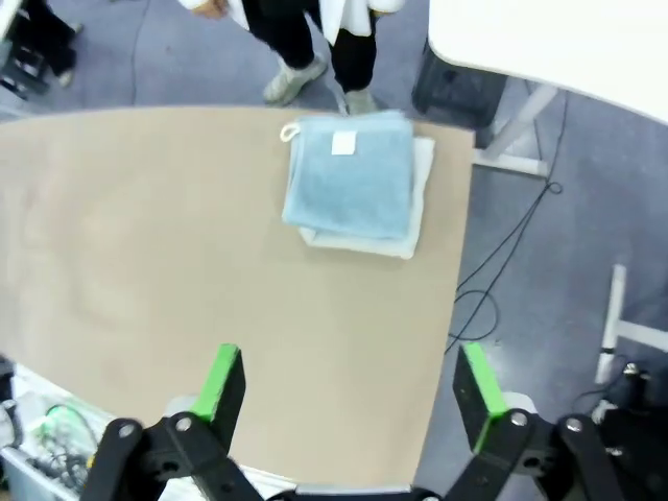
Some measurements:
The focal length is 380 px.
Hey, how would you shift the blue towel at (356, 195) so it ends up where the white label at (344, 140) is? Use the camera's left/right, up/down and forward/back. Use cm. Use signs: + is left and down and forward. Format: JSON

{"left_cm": 1.5, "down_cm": -8.4, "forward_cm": 1.8}

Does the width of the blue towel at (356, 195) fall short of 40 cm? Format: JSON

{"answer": true}

